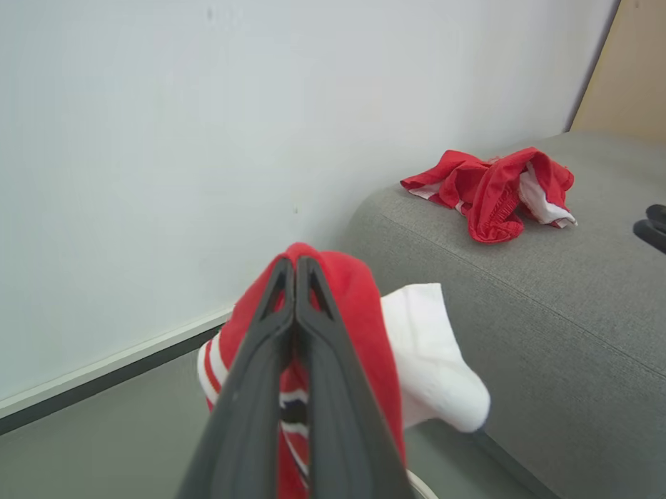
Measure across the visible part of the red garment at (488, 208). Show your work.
Real size ~ 11.2 cm
Edge pixels: (487, 162), (490, 243)
Size in the image = sqrt((490 - 487)**2 + (243 - 162)**2) = 81 px
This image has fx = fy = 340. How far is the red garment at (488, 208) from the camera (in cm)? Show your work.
Distance from the camera = focal length * real size / size in the image = 340 * 11.2 / 81 = 47.0 cm
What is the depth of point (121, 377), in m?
0.628
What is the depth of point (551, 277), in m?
0.429
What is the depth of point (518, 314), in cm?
42.9
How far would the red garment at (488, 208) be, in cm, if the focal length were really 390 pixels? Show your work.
Distance from the camera = focal length * real size / size in the image = 390 * 11.2 / 81 = 53.9 cm
